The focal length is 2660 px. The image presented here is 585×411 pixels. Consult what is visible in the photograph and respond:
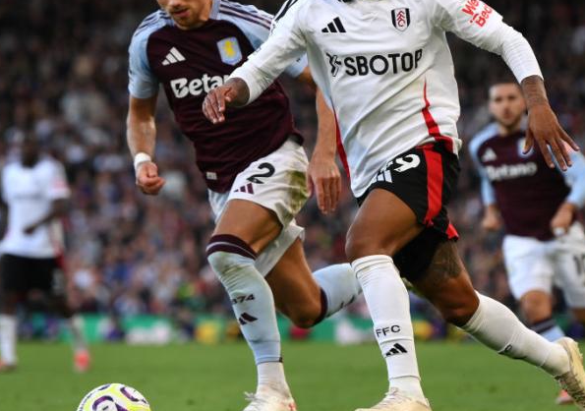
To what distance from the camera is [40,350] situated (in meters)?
39.1

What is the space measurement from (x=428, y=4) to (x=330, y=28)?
49cm

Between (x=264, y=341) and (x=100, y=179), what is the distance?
38409mm

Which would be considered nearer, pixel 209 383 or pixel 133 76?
pixel 133 76

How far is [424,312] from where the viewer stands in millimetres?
45656

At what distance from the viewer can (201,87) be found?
15359 mm

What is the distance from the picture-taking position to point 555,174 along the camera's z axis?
22.4m

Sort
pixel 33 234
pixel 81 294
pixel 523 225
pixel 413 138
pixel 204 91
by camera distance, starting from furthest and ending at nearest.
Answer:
pixel 81 294, pixel 33 234, pixel 523 225, pixel 204 91, pixel 413 138

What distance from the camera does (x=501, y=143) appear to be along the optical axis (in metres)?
22.5

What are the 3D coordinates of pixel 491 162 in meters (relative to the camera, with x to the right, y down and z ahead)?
(1.69, -0.36, 22.61)

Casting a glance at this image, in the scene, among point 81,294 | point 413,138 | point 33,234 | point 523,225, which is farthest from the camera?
point 81,294

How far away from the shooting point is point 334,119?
14.1 metres

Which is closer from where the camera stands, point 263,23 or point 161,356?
point 263,23

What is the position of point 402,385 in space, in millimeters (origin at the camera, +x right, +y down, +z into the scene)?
(496, 812, 12004)

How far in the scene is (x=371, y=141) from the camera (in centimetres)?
1311

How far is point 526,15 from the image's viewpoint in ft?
194

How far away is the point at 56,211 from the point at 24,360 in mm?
4756

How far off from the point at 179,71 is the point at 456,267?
2930mm

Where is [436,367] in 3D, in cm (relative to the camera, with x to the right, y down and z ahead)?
(160, 180, 2965)

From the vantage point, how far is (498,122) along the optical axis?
22591mm

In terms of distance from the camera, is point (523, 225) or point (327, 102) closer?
point (327, 102)

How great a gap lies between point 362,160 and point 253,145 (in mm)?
2149

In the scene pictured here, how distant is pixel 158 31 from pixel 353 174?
2.53 m
